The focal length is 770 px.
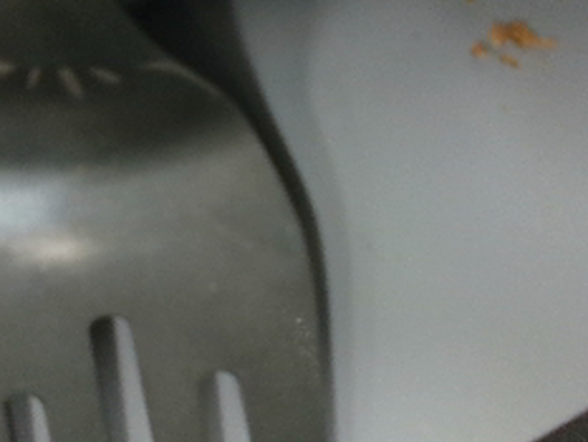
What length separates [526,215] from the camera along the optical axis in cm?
8.0

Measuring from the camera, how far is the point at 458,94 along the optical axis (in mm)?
75

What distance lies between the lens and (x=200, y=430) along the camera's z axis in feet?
0.278

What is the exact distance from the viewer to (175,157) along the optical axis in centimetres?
7.2

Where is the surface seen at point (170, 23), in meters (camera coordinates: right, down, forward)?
(-0.012, -0.018, 0.072)

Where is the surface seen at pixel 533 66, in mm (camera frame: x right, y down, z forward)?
(23, -15, 75)

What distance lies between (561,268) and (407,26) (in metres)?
0.030

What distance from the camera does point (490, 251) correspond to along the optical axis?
0.081 m

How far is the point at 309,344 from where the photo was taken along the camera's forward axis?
0.268 ft

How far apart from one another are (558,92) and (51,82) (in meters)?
0.048

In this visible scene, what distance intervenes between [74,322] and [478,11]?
1.95 inches

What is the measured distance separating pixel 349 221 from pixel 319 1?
0.022m

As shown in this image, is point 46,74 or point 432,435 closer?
point 46,74

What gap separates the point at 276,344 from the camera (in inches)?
3.20

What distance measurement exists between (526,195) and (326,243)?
0.068 ft

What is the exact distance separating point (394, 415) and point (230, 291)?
25mm

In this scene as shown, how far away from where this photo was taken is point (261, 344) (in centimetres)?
8.1

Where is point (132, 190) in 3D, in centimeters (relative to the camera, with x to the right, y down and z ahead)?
(-1.5, -0.3, 7.2)

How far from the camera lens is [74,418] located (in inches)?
3.22
